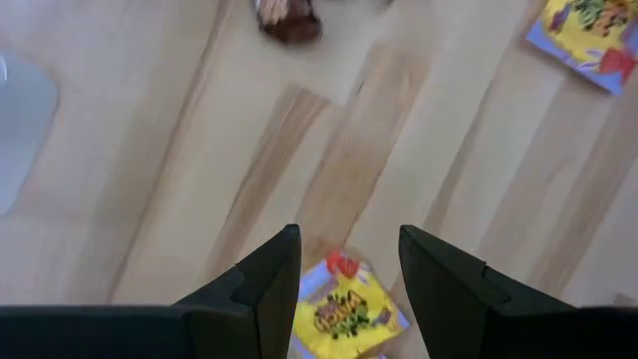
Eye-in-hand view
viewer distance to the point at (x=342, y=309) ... 234 millimeters.
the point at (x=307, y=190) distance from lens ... 230 millimeters.
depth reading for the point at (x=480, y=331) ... 61 millimeters.
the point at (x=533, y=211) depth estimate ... 238 millimeters.
